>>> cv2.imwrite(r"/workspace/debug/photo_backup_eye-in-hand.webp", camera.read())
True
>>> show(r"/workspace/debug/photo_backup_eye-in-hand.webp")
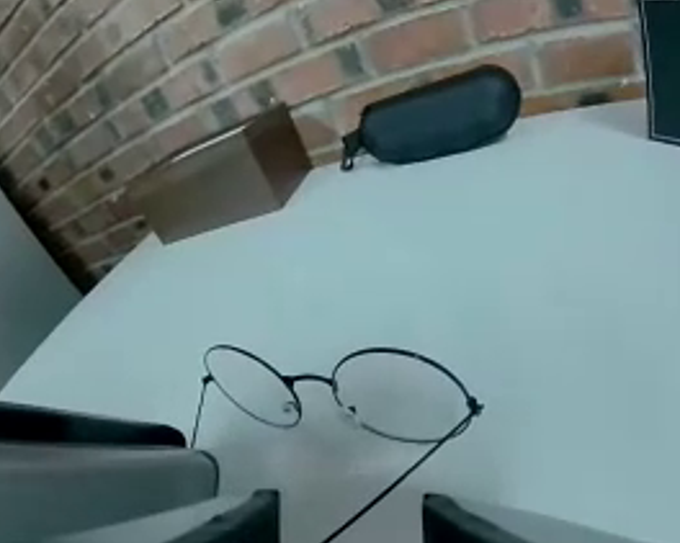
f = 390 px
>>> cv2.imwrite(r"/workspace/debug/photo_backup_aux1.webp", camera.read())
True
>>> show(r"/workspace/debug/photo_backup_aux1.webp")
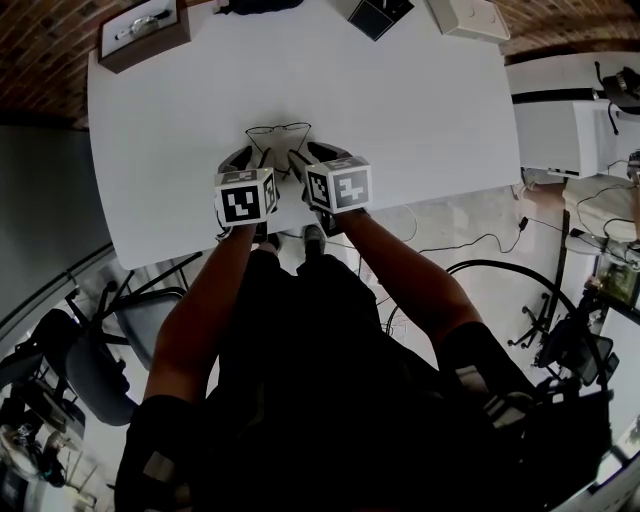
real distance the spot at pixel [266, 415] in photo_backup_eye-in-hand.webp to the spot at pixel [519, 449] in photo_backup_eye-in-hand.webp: 12.9 cm
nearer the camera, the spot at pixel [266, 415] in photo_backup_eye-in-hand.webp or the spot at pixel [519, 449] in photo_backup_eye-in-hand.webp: the spot at pixel [519, 449] in photo_backup_eye-in-hand.webp
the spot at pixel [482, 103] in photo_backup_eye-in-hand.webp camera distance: 33.4 cm
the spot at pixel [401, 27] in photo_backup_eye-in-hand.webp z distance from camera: 39.6 cm
